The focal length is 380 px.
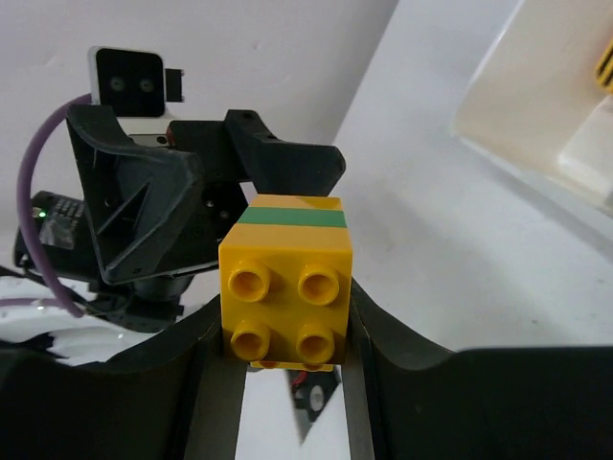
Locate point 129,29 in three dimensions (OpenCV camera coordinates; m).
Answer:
(-0.261, -0.298, 0.548)

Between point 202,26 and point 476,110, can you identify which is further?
point 202,26

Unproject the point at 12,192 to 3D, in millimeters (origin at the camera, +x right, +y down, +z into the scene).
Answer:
(-487, -67, 617)

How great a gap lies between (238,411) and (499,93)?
9.28 inches

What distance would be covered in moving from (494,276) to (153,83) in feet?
0.94

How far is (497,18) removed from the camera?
35.8cm

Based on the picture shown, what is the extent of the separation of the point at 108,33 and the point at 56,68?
93 millimetres

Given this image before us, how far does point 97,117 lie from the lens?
20.0 cm

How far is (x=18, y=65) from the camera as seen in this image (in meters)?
0.53

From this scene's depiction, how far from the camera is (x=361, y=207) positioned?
1.653 feet

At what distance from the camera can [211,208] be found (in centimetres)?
23.5

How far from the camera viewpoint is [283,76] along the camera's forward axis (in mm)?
641

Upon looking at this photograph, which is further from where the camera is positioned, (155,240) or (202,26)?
(202,26)

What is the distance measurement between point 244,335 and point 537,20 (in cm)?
24.3

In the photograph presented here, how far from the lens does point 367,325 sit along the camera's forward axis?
0.298 feet

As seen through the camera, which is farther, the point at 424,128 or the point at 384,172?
the point at 384,172

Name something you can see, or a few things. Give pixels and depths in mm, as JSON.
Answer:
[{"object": "tray", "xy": [536, 104], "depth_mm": 244}]

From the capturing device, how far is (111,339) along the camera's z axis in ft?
1.50
